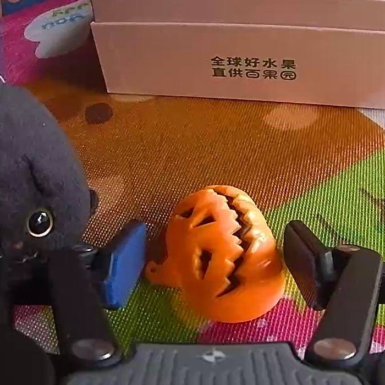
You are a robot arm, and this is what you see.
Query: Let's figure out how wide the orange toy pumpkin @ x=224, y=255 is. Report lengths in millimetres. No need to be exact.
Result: 49 millimetres.
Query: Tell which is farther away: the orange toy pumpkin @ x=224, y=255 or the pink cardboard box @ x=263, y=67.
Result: The pink cardboard box.
